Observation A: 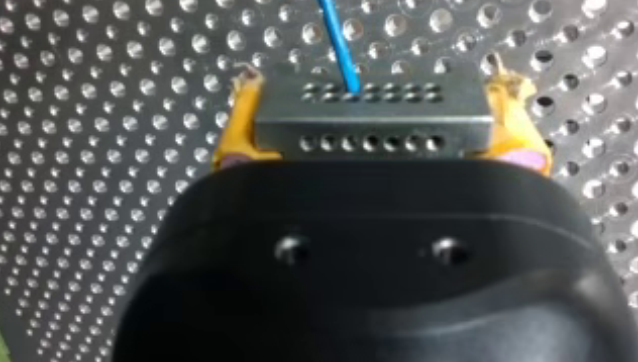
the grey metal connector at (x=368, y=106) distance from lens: 121 mm
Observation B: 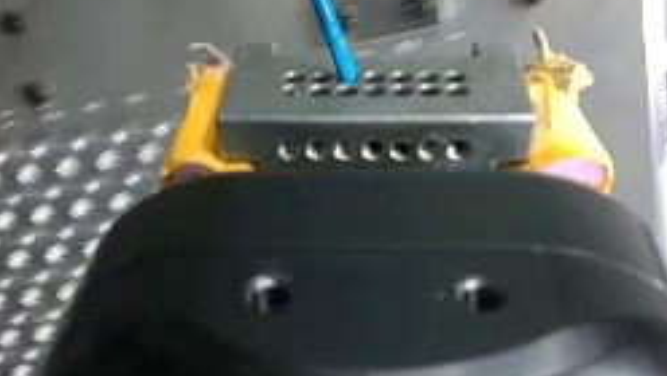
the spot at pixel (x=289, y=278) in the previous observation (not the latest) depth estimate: 76 mm
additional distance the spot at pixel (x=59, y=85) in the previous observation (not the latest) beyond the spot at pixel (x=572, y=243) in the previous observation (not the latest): 272 mm
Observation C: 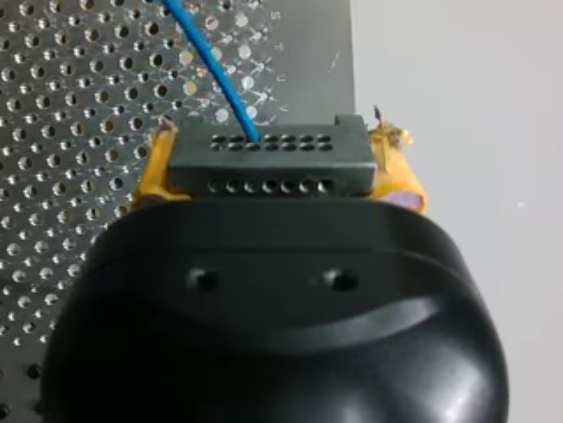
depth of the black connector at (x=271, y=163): 119 mm
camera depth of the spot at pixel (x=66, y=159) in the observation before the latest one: 370 mm
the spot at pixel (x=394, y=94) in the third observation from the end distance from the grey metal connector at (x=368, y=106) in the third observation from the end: 8 mm
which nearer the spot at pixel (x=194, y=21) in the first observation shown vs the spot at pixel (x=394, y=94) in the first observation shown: the spot at pixel (x=394, y=94) in the first observation shown
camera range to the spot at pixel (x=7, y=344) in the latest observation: 385 mm
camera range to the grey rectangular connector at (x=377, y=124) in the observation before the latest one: 136 mm
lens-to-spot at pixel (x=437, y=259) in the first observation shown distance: 76 mm
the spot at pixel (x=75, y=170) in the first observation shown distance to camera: 381 mm
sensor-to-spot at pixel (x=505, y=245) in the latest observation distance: 409 mm
